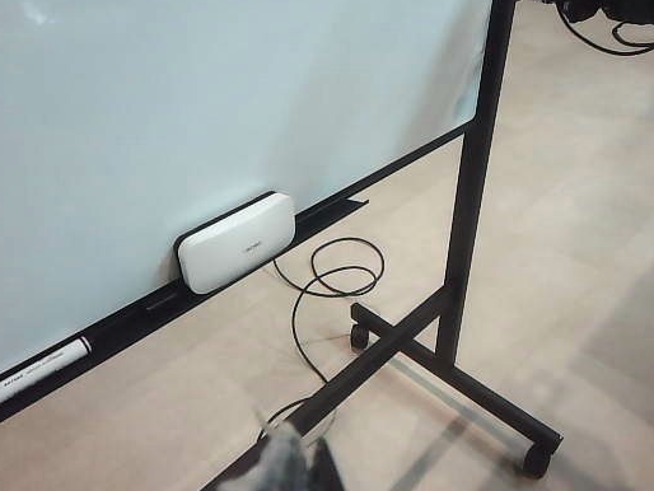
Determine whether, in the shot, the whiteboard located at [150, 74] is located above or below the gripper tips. Above.
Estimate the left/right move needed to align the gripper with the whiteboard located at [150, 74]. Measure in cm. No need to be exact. Left: 16 centimeters.
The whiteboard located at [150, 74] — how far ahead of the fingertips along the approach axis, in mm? 386 millimeters.
